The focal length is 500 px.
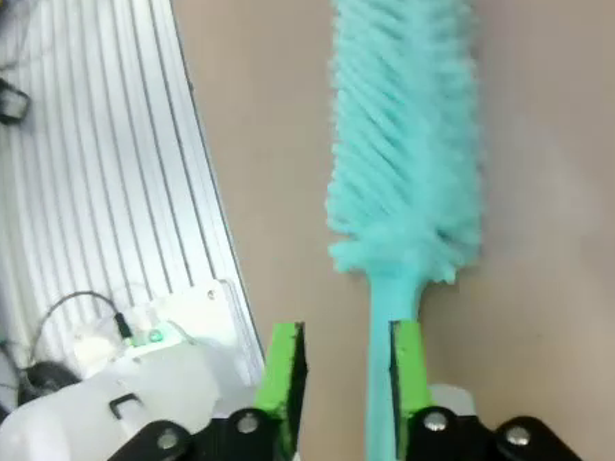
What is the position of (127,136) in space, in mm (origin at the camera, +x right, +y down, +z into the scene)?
(-219, -112, 572)

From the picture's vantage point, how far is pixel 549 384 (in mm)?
286

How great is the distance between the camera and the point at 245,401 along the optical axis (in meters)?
0.480

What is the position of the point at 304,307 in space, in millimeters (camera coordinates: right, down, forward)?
(-2, 54, 346)

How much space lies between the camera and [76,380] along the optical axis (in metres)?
0.584

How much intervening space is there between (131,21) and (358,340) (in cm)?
50.0

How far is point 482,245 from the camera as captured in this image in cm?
30.4

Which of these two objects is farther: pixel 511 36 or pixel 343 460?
pixel 343 460

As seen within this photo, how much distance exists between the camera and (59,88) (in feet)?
2.036

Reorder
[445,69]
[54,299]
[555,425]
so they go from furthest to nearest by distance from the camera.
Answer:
1. [54,299]
2. [555,425]
3. [445,69]

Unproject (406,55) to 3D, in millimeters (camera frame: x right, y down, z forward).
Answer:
(56, -100, 270)

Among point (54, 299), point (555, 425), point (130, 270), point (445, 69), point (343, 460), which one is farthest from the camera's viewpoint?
point (54, 299)

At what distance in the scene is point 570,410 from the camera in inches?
11.01

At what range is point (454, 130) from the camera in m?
0.261

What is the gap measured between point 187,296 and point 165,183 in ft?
0.425

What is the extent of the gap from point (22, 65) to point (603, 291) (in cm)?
78.9

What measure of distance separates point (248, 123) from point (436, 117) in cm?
15.6

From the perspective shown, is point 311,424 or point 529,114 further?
point 311,424

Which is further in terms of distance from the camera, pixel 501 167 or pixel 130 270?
pixel 130 270

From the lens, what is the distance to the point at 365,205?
277 millimetres

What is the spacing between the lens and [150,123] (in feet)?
1.836

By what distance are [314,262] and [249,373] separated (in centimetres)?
21.0

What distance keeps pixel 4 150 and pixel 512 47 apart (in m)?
0.700
